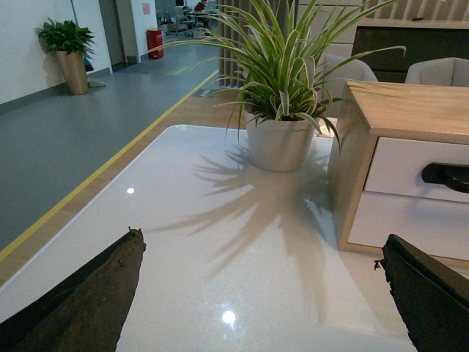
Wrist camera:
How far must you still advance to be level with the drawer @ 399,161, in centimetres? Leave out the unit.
24.5
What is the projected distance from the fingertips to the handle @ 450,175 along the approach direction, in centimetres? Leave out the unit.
21.8
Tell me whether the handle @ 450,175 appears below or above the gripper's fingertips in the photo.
above
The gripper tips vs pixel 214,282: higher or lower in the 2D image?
higher
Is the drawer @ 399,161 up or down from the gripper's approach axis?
down
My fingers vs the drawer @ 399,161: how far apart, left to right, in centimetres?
right by 19.6
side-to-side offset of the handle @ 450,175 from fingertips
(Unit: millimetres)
right by 244
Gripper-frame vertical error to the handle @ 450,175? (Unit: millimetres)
down by 95
